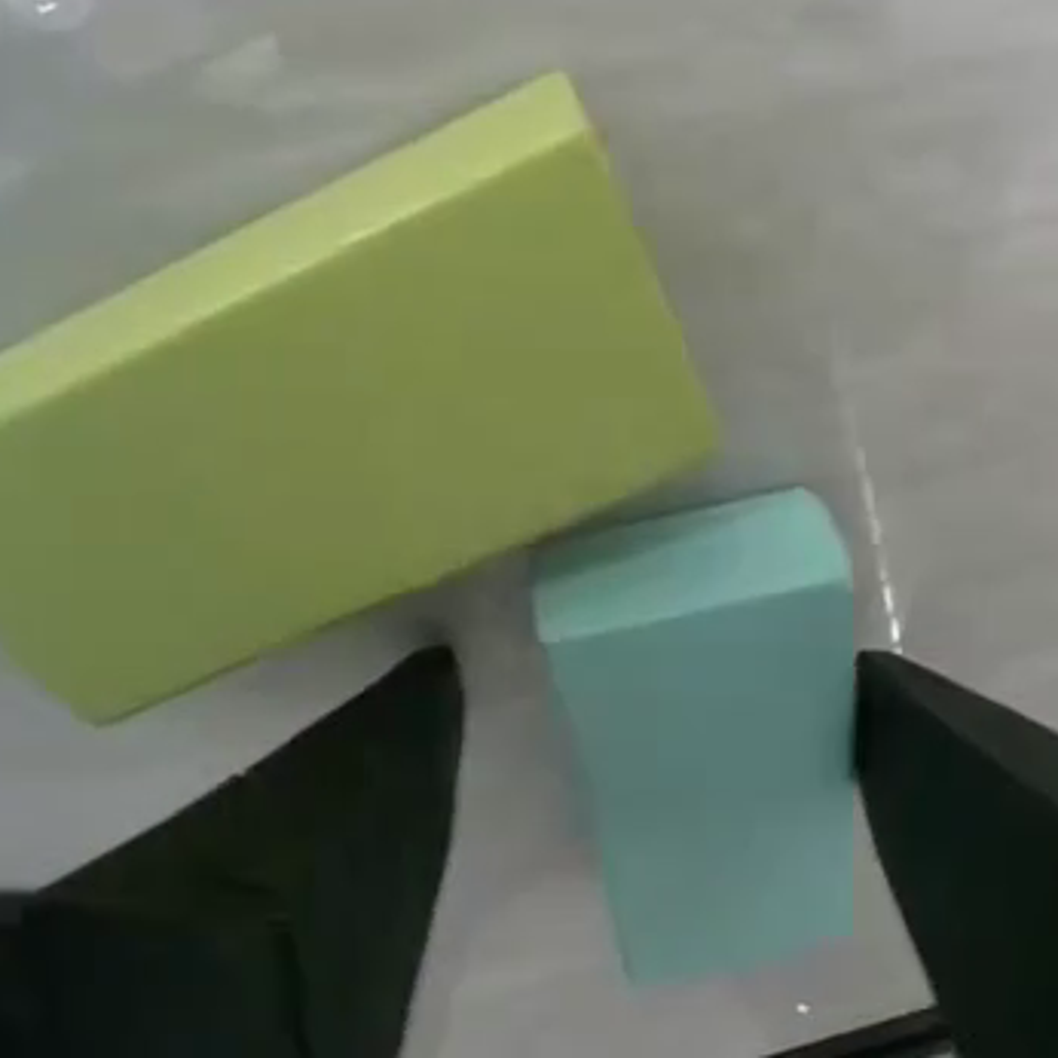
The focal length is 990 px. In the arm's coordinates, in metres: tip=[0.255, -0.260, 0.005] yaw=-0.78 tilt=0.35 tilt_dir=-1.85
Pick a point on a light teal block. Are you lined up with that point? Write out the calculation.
Light teal block: pixel (704, 720)
Going straight down, the gripper lands at: (659, 689)
Error right in the picture ≈ -0.001 m
Error up in the picture ≈ 0.011 m, after correcting for the viewing angle (in raw pixels, the point is below the landing spot)
Picture right, in the arm's axes = (cos(yaw), sin(yaw)) = (cos(-0.78), sin(-0.78)) = (0.711, -0.703)
Picture up, in the arm's axes = (-sin(yaw), cos(yaw)) = (0.703, 0.711)
Move = error right * picture right + error up * picture up = -0.001 * (0.711, -0.703) + 0.011 * (0.703, 0.711) = (0.007, 0.009) m
New position = tip + move = (0.255, -0.260) + (0.007, 0.009) = (0.262, -0.251) m
Distance to move = sqrt(0.007^2 + 0.009^2) = 0.011 m
Lined up (within 0.02 m)? 0.011 < 0.02, so yes
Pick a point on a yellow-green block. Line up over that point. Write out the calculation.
Yellow-green block: pixel (285, 432)
Going straight down, the gripper lands at: (659, 689)
Error right in the picture ≈ -0.034 m
Error up in the picture ≈ 0.043 m
Picture right, in the arm's axes = (cos(yaw), sin(yaw)) = (cos(-0.78), sin(-0.78)) = (0.711, -0.703)
Picture up, in the arm's axes = (-sin(yaw), cos(yaw)) = (0.703, 0.711)
Move = error right * picture right + error up * picture up = -0.034 * (0.711, -0.703) + 0.043 * (0.703, 0.711) = (0.006, 0.054) m
New position = tip + move = (0.255, -0.260) + (0.006, 0.054) = (0.261, -0.206) m
Distance to move = sqrt(0.006^2 + 0.054^2) = 0.054 m
Lined up before the move (within 0.02 m)? 0.054 >= 0.02, so no
